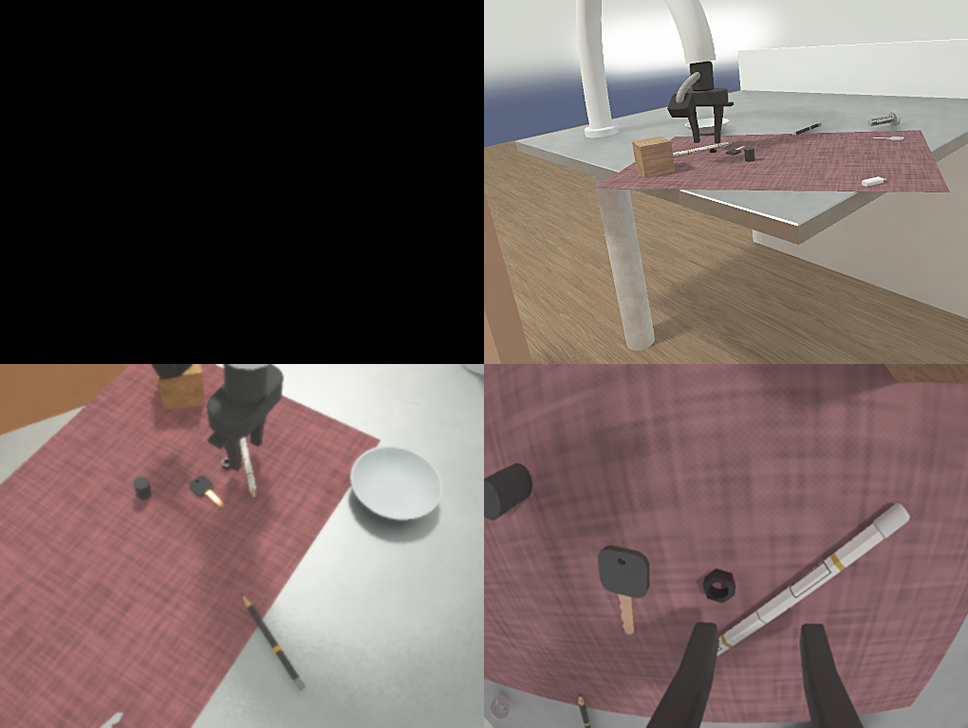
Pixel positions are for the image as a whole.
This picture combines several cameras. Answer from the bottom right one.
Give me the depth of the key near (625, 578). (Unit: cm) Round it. 13 cm
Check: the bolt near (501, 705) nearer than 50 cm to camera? Yes
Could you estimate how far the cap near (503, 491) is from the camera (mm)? 91 mm
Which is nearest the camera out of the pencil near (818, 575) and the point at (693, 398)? The point at (693, 398)
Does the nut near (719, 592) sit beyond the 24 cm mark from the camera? No
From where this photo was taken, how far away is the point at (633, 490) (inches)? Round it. 4 in
